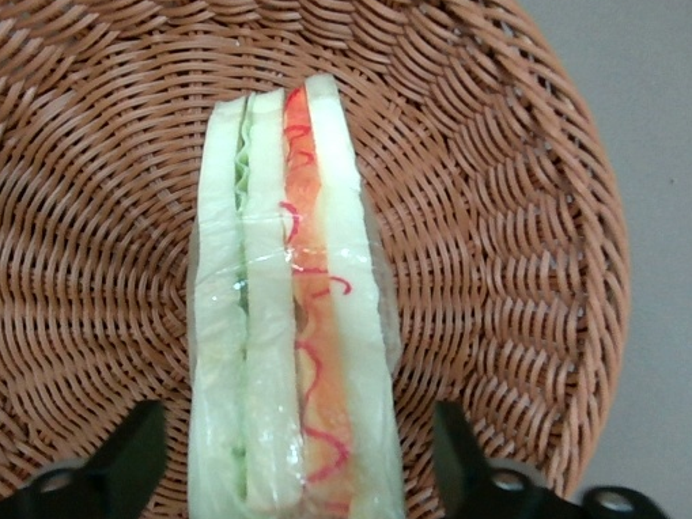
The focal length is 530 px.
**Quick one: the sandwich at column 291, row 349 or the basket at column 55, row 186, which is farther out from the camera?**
The basket

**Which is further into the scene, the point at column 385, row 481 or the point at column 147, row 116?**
The point at column 147, row 116

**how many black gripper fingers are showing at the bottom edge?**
two fingers

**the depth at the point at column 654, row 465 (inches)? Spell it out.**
Ten inches

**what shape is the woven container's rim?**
The rim is curved and looks round.

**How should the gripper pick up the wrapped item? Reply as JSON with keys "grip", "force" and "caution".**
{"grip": "close on the two long sides", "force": "low", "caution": "soft, don't crush it or tear the clear wrap"}

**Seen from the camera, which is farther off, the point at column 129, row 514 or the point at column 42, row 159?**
The point at column 42, row 159

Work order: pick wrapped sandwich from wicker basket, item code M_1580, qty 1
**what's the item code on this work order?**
The item code is M_1580.

